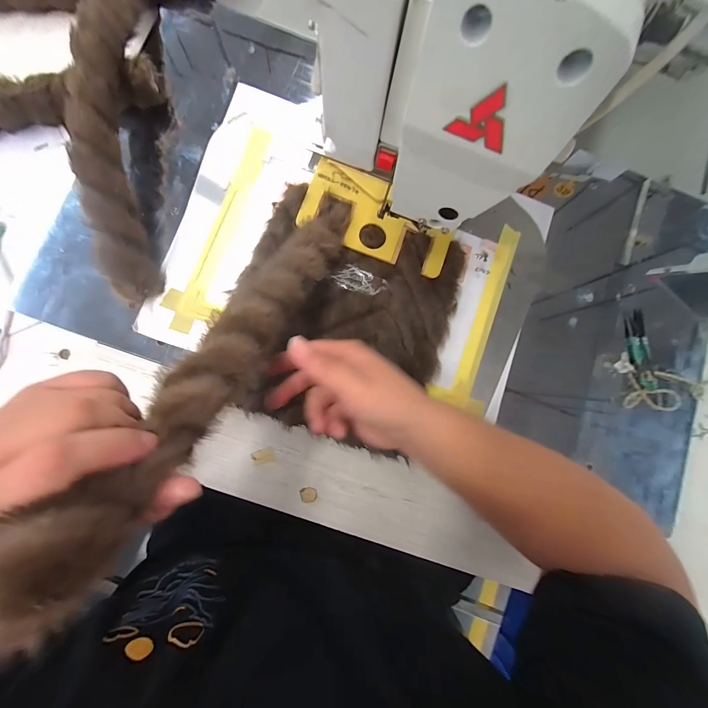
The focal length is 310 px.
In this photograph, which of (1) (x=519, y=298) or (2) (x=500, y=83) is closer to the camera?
(2) (x=500, y=83)

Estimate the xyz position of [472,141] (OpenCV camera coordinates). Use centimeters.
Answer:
(7.3, -13.0, 18.7)

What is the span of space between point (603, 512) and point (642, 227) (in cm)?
38.3

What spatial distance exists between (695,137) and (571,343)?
42.2cm

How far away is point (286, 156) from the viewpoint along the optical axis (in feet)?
1.242

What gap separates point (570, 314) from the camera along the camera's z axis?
39.5cm

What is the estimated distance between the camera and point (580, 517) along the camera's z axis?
270 millimetres

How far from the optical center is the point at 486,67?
0.500 feet

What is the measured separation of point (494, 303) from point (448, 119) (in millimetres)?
246

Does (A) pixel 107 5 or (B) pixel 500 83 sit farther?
(A) pixel 107 5

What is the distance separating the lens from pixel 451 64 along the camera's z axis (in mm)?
156

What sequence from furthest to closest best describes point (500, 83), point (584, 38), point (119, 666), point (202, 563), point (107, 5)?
1. point (107, 5)
2. point (202, 563)
3. point (119, 666)
4. point (500, 83)
5. point (584, 38)

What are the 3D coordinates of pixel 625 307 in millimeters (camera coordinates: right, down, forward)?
(355, -61, 398)

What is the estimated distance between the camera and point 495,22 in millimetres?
138

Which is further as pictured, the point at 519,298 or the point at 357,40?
the point at 519,298

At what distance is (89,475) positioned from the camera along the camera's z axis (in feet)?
0.450

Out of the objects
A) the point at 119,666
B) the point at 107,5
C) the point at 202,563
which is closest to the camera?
the point at 119,666

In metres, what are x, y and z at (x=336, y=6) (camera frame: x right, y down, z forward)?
(-0.009, -0.174, 0.153)

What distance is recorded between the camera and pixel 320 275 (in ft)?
1.023

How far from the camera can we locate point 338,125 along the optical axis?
222 mm

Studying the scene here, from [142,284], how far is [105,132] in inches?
5.83

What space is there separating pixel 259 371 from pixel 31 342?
0.274 metres

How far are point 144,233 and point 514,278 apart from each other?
43.4 cm
